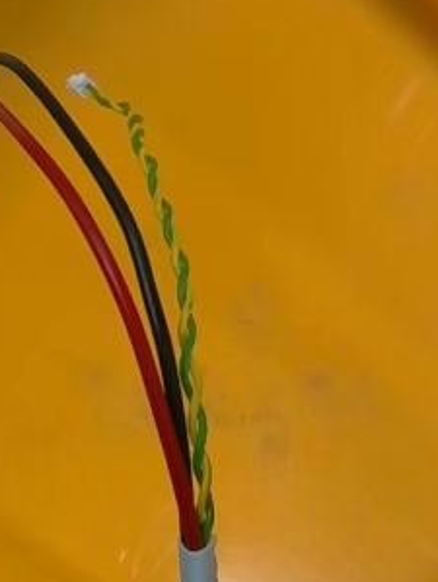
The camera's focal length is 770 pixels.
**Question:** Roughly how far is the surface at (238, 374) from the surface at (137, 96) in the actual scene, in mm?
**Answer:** 96 millimeters or so.

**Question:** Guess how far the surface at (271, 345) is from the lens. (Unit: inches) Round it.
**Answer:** That's 10 inches.

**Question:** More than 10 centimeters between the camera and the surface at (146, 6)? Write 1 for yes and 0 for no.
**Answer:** 1

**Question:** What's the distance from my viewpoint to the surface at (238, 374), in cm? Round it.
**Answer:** Depth: 26 centimeters.

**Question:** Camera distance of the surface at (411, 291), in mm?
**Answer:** Close to 248 millimeters.

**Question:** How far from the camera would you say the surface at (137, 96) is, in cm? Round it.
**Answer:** Estimated at 23 centimeters.

